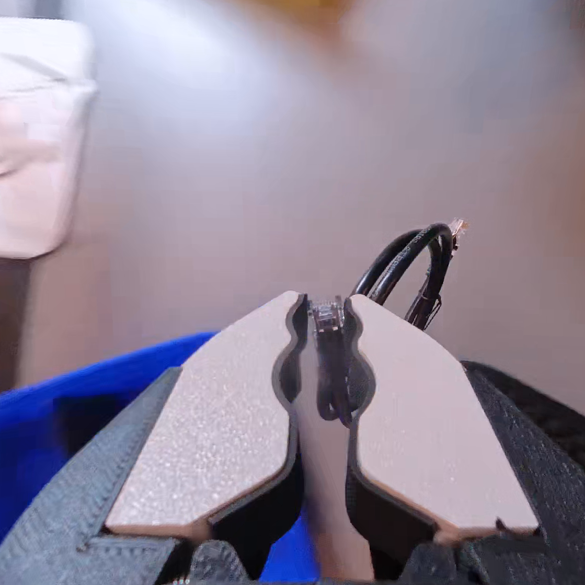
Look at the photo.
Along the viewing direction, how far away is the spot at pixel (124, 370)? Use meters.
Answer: About 0.318 meters
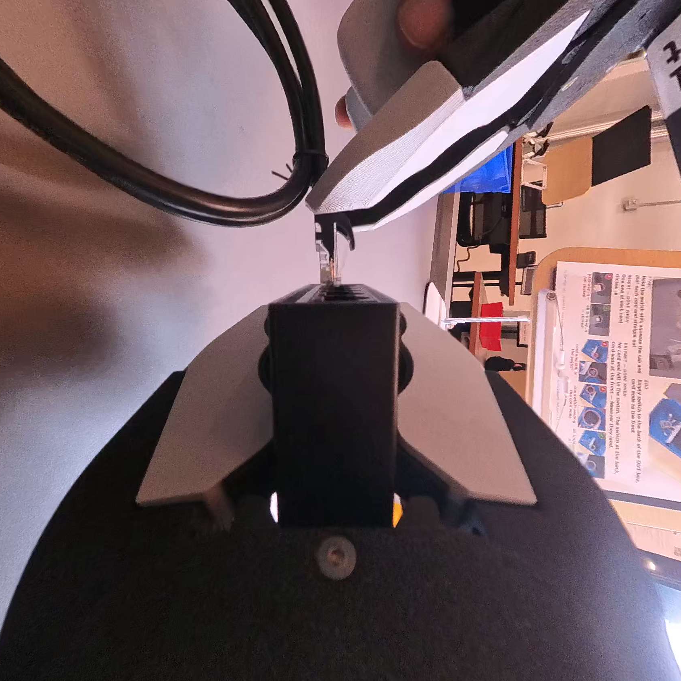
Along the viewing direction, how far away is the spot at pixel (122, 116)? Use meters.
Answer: About 0.103 meters
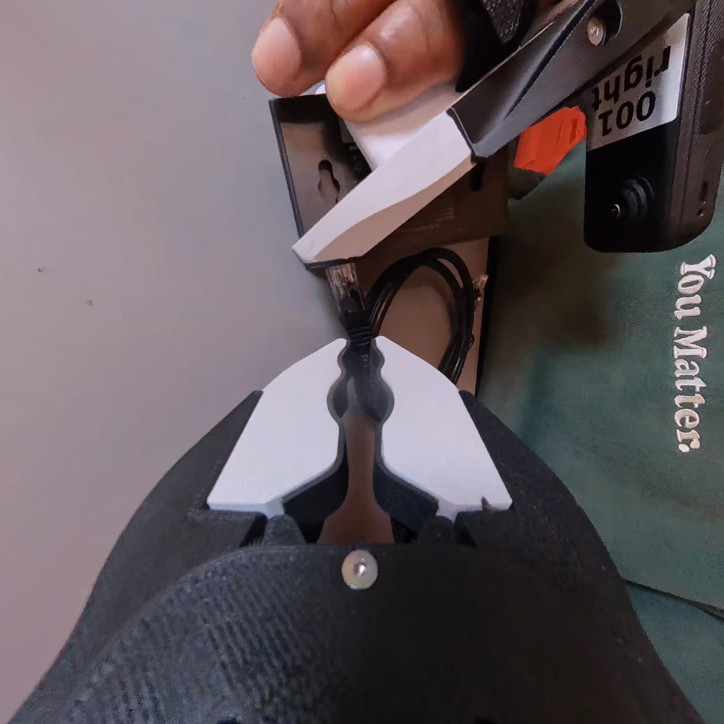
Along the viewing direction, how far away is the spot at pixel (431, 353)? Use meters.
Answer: About 0.230 meters
